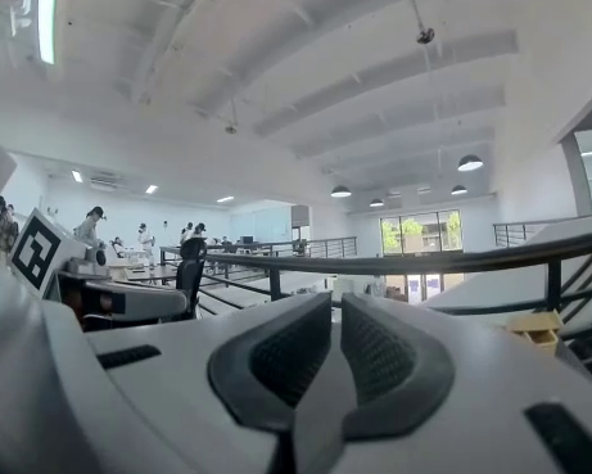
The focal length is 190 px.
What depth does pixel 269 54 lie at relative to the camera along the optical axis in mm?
2078

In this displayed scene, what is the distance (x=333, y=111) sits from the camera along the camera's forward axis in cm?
356.0

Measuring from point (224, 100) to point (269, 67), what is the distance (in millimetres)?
1167

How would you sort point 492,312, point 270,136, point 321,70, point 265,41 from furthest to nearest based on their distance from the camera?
1. point 270,136
2. point 321,70
3. point 265,41
4. point 492,312

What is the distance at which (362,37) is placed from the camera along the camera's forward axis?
170.5cm

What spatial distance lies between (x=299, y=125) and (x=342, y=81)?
1662 mm

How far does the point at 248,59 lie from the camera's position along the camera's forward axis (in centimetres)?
216.1

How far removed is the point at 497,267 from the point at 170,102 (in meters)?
4.73

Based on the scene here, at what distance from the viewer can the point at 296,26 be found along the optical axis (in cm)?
159.1

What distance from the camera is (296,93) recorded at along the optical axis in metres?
3.09

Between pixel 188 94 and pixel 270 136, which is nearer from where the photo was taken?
pixel 188 94

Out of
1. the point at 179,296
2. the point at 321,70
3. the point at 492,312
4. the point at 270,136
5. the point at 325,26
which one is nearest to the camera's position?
the point at 179,296

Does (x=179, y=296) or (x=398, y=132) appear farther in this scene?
(x=398, y=132)

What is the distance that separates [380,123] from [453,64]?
225.3 cm

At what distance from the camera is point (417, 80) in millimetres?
2274

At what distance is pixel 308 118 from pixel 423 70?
263.6cm

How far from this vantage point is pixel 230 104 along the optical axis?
3245 millimetres

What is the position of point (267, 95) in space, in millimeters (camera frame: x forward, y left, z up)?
(3164, 661, 2694)

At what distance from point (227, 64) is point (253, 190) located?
2911 millimetres

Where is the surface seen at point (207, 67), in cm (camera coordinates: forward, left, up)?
(221.8, 151.0, 248.0)

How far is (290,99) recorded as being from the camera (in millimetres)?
3289

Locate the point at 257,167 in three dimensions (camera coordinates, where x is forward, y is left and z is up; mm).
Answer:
(4781, 1034, 1748)

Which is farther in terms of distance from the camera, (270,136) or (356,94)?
(270,136)
